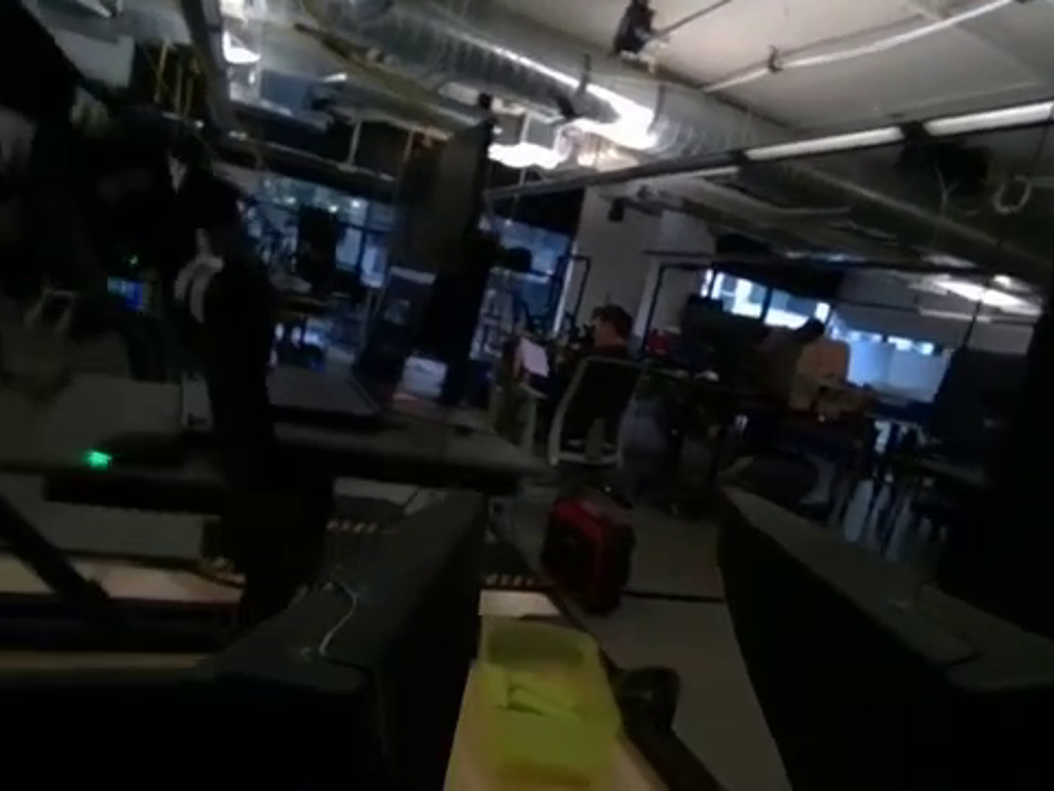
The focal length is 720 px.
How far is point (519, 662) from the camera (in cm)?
79.2
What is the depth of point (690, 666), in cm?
274.7
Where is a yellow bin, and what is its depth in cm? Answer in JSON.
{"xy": [552, 721], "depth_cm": 63.6}
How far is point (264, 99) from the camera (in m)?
5.19
